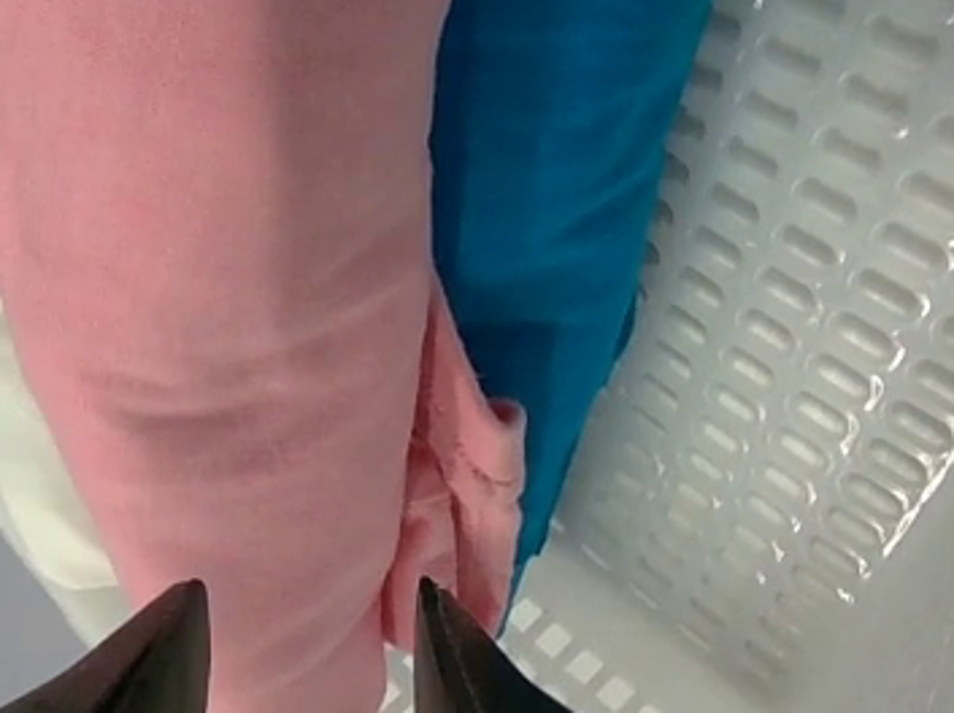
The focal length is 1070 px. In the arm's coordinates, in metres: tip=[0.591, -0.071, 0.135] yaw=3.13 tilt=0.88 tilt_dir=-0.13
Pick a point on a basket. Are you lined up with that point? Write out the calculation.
Basket: pixel (893, 371)
Going straight down, the gripper lands at: (782, 301)
Offset right in the picture ≈ 0.023 m
Offset up in the picture ≈ -0.004 m
Picture right, in the arm's axes = (cos(yaw), sin(yaw)) = (cos(3.13), sin(3.13)) = (-1.000, 0.012)
Picture up, in the arm's axes = (-sin(yaw), cos(yaw)) = (-0.012, -1.000)
Move = offset right × picture right + offset up × picture up = 0.023 × (-1.000, 0.012) + (-0.004) × (-0.012, -1.000) = (-0.023, 0.004) m
New position = tip + move = (0.591, -0.071) + (-0.023, 0.004) = (0.568, -0.067) m
Distance to move = √((-0.023)² + 0.004²) = 0.023 m
Lined up (within 0.02 m)? 0.023 ≥ 0.02, so no
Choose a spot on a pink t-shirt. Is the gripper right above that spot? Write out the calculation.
Pink t-shirt: pixel (217, 236)
Going straight down, the gripper lands at: (782, 301)
Offset right in the picture ≈ -0.028 m
Offset up in the picture ≈ 0.044 m
Picture right, in the arm's axes = (cos(yaw), sin(yaw)) = (cos(3.13), sin(3.13)) = (-1.000, 0.012)
Picture up, in the arm's axes = (-sin(yaw), cos(yaw)) = (-0.012, -1.000)
Move = offset right × picture right + offset up × picture up = -0.028 × (-1.000, 0.012) + 0.044 × (-0.012, -1.000) = (0.027, -0.044) m
New position = tip + move = (0.591, -0.071) + (0.027, -0.044) = (0.618, -0.115) m
Distance to move = √(0.027² + (-0.044)²) = 0.052 m
Lined up (within 0.02 m)? 0.052 ≥ 0.02, so no
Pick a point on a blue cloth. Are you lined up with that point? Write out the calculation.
Blue cloth: pixel (595, 101)
Going straight down, the gripper lands at: (782, 301)
Offset right in the picture ≈ -0.021 m
Offset up in the picture ≈ 0.045 m
Picture right, in the arm's axes = (cos(yaw), sin(yaw)) = (cos(3.13), sin(3.13)) = (-1.000, 0.012)
Picture up, in the arm's axes = (-sin(yaw), cos(yaw)) = (-0.012, -1.000)
Move = offset right × picture right + offset up × picture up = -0.021 × (-1.000, 0.012) + 0.045 × (-0.012, -1.000) = (0.020, -0.045) m
New position = tip + move = (0.591, -0.071) + (0.020, -0.045) = (0.611, -0.116) m
Distance to move = √(0.020² + (-0.045)²) = 0.049 m
Lined up (within 0.02 m)? 0.049 ≥ 0.02, so no
